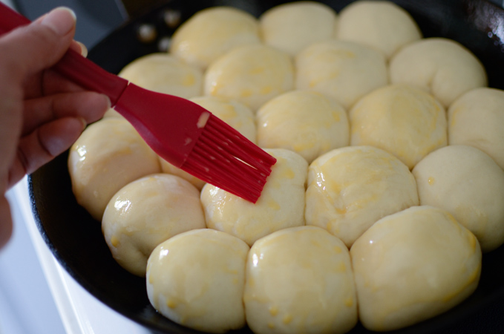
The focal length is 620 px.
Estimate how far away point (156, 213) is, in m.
0.308
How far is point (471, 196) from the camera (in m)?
0.302
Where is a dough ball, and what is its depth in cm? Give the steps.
Position in the image: (413, 267)
Endpoints: (359, 303), (469, 231)
Apparent size = √((469 − 359)² + (303 − 231)²) = 131 px
Actual size ≈ 5.8 cm
Distance = focal length × actual size ÷ apparent size = 620 × 5.8 ÷ 131 = 27.5 cm
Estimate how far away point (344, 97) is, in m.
0.367
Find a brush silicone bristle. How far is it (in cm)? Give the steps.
Position in the image: (229, 161)
Endpoints: (197, 139), (264, 183)
Apparent size = √((264 − 197)² + (183 − 139)²) = 80 px
Actual size ≈ 3.8 cm
Distance = focal length × actual size ÷ apparent size = 620 × 3.8 ÷ 80 = 29.4 cm
